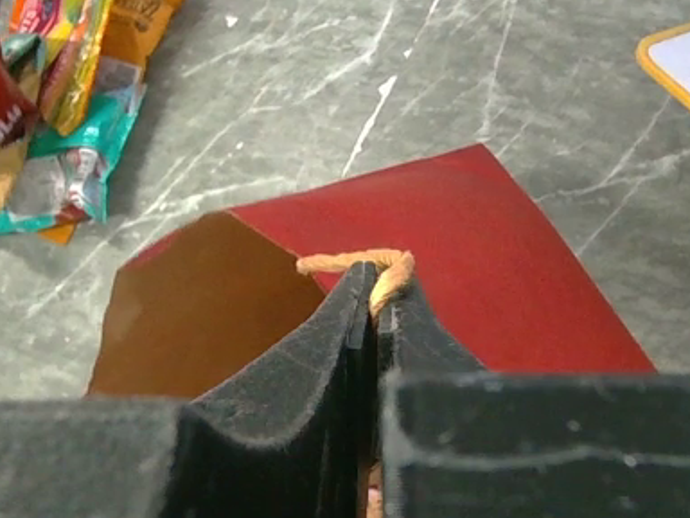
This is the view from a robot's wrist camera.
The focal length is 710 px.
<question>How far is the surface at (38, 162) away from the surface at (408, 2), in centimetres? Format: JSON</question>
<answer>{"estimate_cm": 34.3}</answer>
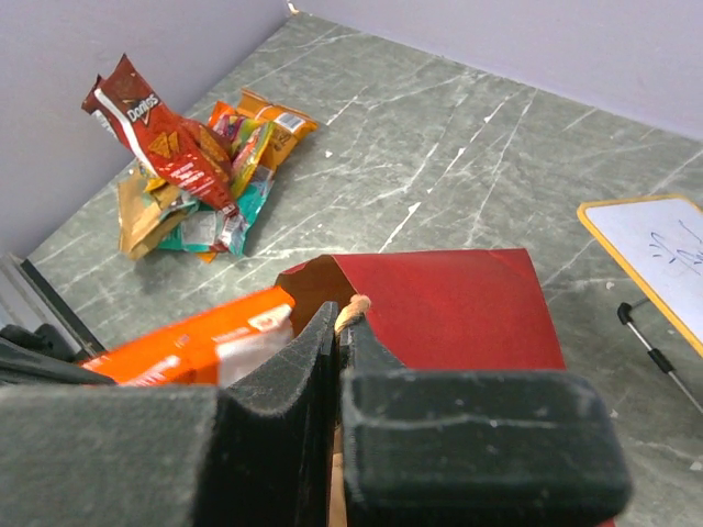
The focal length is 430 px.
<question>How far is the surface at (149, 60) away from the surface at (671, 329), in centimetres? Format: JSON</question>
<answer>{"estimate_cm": 87.5}</answer>
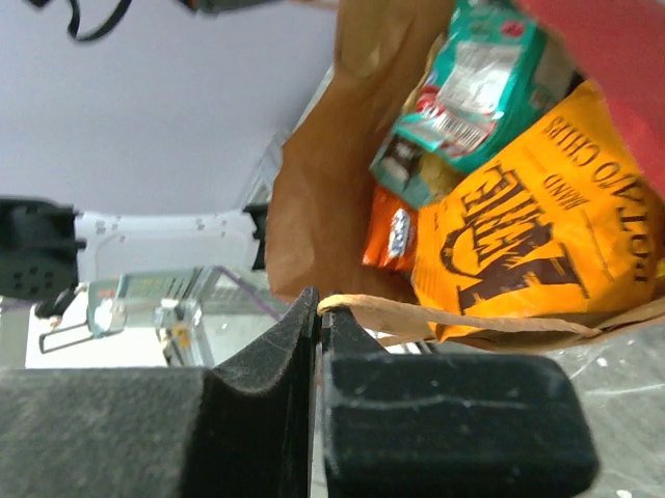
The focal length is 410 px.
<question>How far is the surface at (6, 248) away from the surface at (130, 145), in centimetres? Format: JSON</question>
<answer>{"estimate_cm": 36.7}</answer>
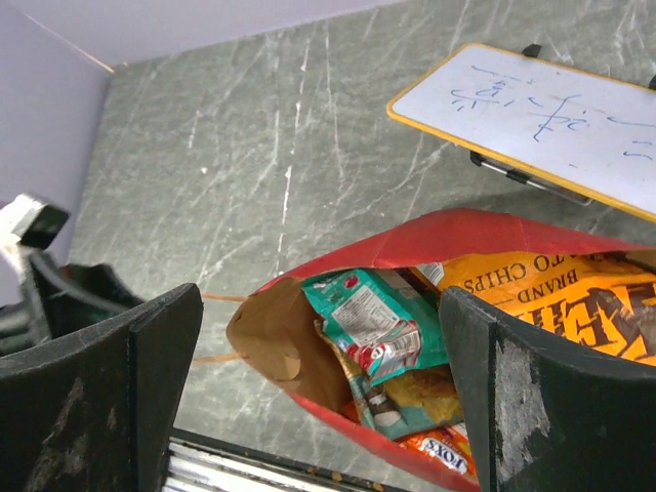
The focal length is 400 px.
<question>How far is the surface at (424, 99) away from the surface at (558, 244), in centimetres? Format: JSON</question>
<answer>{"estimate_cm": 25.8}</answer>
